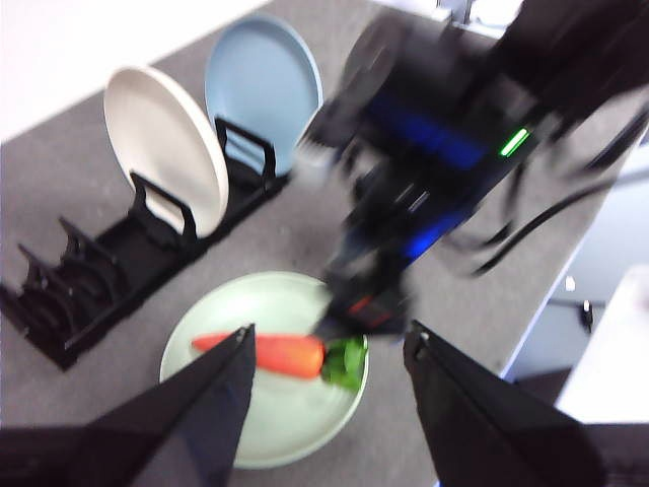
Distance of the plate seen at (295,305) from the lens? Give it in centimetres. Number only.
51.0
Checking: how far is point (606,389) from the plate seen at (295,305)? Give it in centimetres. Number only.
31.6
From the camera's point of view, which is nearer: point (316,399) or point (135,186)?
point (316,399)
